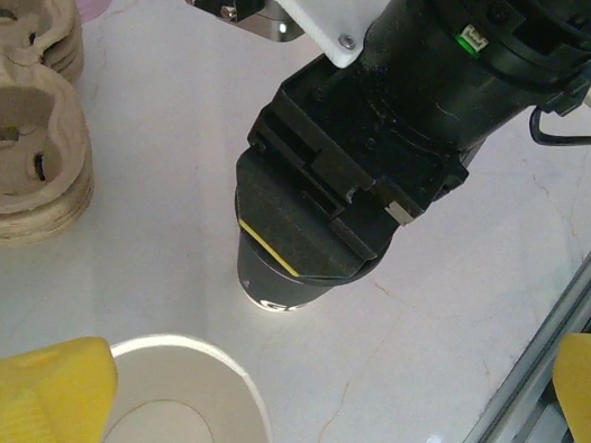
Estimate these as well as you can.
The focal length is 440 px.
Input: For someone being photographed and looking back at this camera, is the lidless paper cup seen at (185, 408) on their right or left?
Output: right
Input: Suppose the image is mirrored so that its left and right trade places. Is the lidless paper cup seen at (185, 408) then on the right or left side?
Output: right
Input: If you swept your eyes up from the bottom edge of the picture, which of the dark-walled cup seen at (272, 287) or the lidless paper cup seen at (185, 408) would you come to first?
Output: the lidless paper cup
